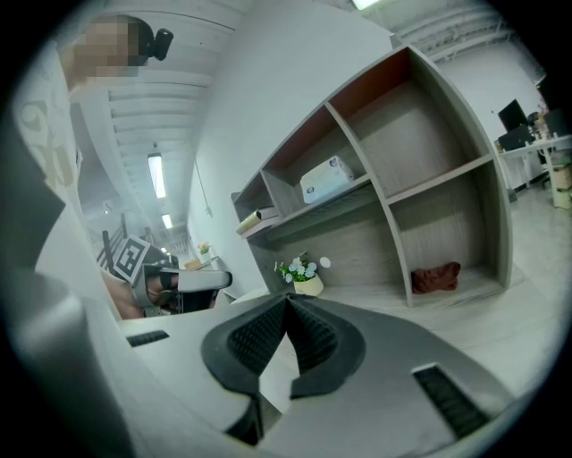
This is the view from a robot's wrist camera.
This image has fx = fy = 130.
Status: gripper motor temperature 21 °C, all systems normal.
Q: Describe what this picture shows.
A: A fisheye view from a gripper shows a grey wooden shelving unit holding a white pack, a small potted plant with pale flowers and a reddish-brown item, in a bright office-like room with a person at the left.
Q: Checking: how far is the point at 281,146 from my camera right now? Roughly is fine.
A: 39 cm
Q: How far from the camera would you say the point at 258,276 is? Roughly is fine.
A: 103 cm
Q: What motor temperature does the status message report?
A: The status message reports a gripper motor temperature of 21 °C.
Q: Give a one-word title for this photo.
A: Shelving
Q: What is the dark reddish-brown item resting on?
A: It is resting on the bottom surface of the right-hand compartment of the shelving unit.
